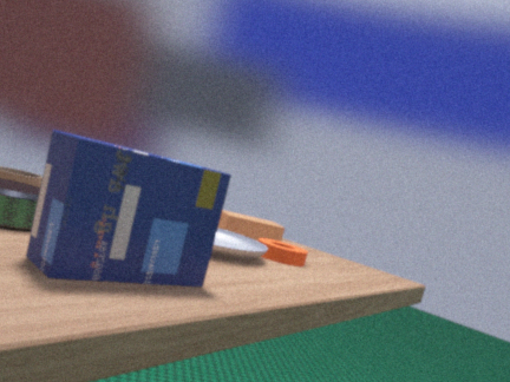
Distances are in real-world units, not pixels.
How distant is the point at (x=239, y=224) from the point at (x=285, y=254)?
17 cm

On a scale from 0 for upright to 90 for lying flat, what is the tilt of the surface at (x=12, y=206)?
0 degrees

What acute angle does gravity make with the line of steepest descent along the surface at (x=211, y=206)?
0 degrees

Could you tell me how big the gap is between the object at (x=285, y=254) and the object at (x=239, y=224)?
10 cm

